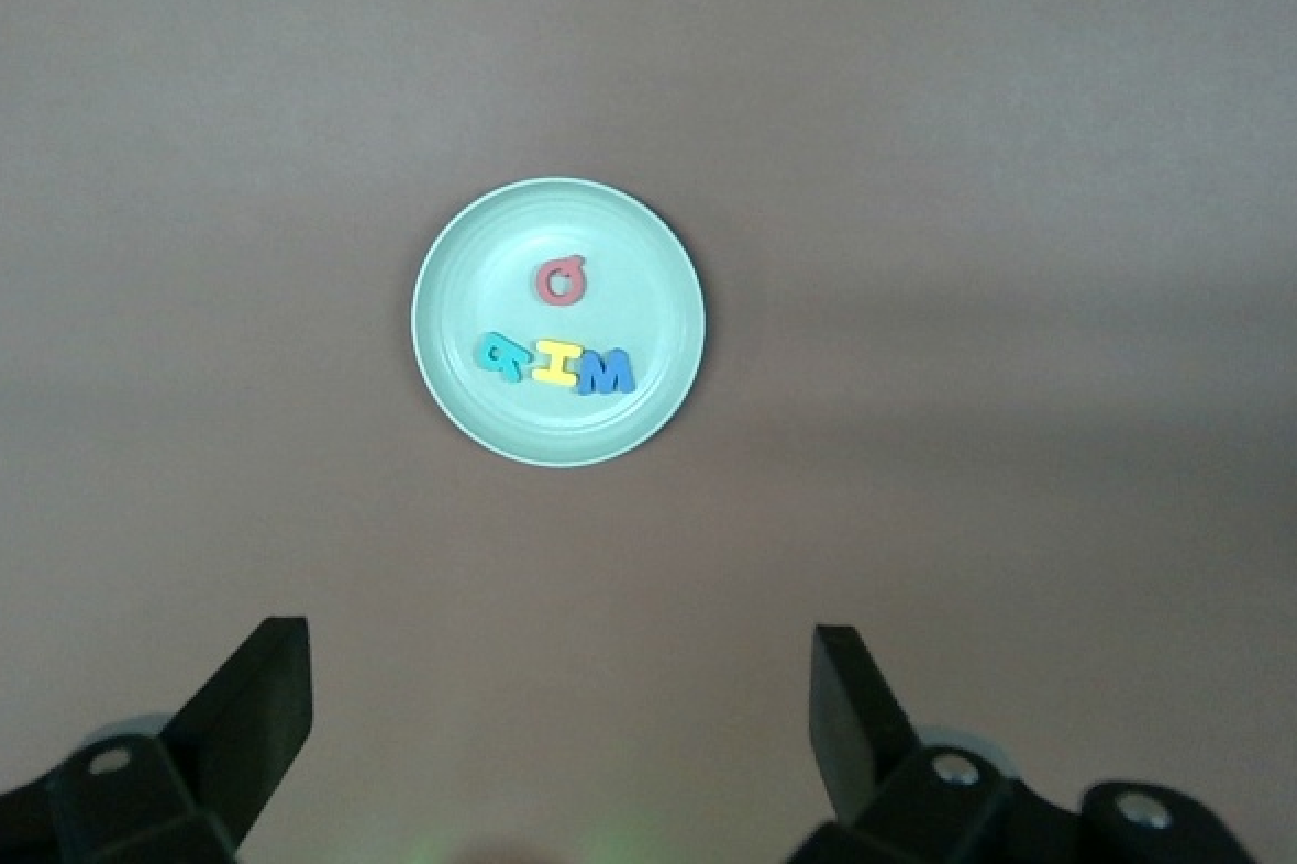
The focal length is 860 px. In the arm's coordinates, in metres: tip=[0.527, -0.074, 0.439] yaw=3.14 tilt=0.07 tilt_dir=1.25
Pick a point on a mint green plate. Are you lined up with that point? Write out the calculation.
Mint green plate: at (640, 308)
Spot straight below the gripper: (615, 337)
Gap right in the image ≈ 0.018 m
Gap up in the image ≈ 0.020 m
Image right, in the arm's axes = (cos(yaw), sin(yaw)) = (cos(3.14), sin(3.14)) = (-1.000, 0.002)
Image up, in the arm's axes = (-sin(yaw), cos(yaw)) = (-0.002, -1.000)
Move = gap right × image right + gap up × image up = 0.018 × (-1.000, 0.002) + 0.020 × (-0.002, -1.000) = (-0.018, -0.020) m
Target = tip + move = (0.527, -0.074) + (-0.018, -0.020) = (0.509, -0.094) m
Distance to move = √((-0.018)² + (-0.020)²) = 0.027 m
Lined up (within 0.02 m)? 0.027 ≥ 0.02, so no
